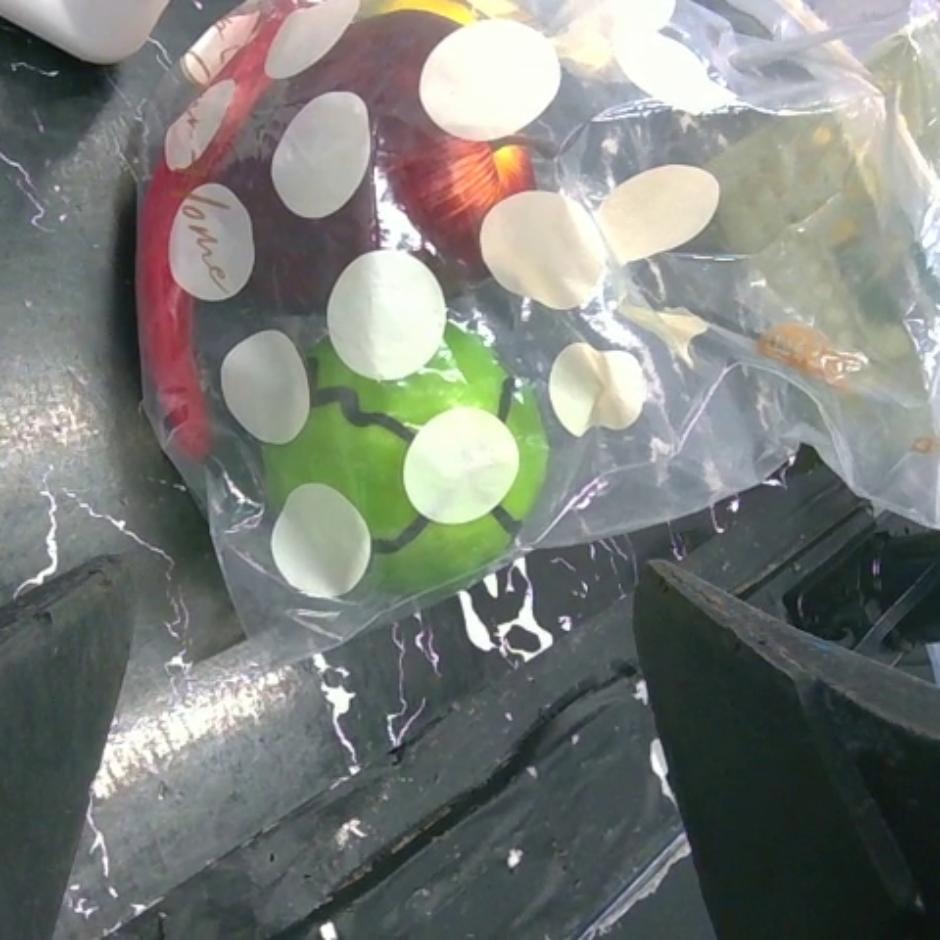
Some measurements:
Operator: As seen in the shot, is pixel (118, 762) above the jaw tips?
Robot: No.
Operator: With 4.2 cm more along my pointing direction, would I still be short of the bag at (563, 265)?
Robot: Yes.
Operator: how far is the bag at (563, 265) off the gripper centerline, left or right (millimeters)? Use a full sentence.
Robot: The left-right offset of the bag at (563, 265) with respect to the end effector is 40 mm right.
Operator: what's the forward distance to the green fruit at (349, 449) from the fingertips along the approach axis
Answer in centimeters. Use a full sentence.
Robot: The approach depth from the fingertips to the green fruit at (349, 449) is about 5.5 cm.
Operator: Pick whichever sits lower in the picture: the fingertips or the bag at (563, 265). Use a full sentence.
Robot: In the picture, the fingertips appear lower than the bag at (563, 265).
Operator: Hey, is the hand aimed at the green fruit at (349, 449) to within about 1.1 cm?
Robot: No.
